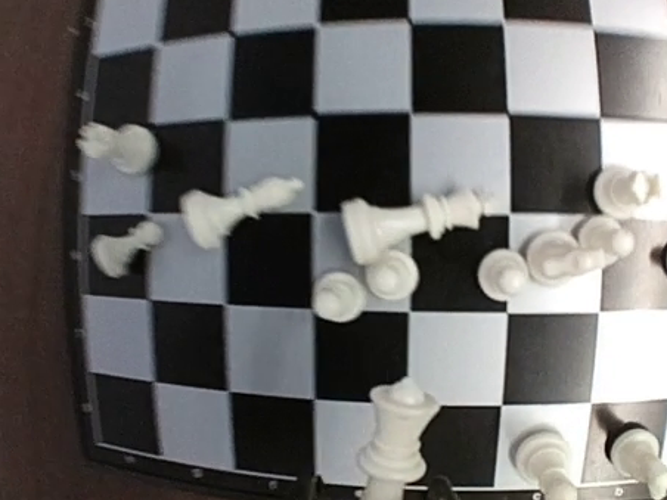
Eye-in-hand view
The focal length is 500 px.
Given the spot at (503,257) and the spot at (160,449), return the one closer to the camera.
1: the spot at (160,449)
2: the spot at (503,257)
2
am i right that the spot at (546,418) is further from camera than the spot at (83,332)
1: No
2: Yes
1
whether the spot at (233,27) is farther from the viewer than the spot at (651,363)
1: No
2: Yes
2
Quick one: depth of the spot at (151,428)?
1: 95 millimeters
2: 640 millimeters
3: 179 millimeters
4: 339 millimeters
3
